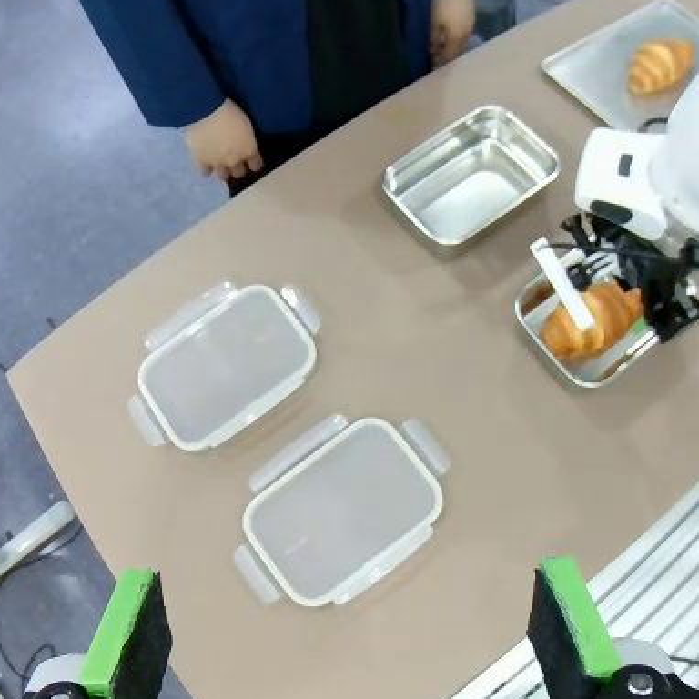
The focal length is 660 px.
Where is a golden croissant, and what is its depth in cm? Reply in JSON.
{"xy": [661, 64], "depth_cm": 73.9}
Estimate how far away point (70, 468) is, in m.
0.70
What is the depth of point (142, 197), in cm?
187.5
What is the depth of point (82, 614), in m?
1.56
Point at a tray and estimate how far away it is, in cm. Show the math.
Position in the image: (454, 186)
Endpoints: (437, 132), (503, 215)
Size in the image = √((503 − 437)² + (215 − 132)²) = 106 px
Real size ≈ 12.4 cm
Depth = focal length × real size ÷ size in the image = 660 × 12.4 ÷ 106 = 77.2 cm
